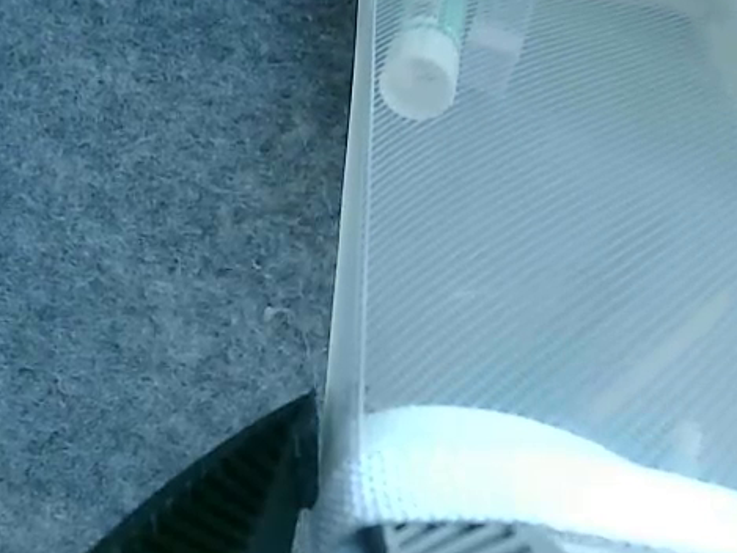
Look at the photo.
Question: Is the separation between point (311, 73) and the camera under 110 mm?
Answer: no

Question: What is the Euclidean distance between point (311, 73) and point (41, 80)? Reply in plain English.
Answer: About 92 mm, straight-line.

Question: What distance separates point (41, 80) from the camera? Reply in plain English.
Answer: 242 mm, roughly.

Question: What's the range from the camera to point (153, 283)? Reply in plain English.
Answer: 249 mm.

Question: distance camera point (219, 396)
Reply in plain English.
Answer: Maybe 254 mm.

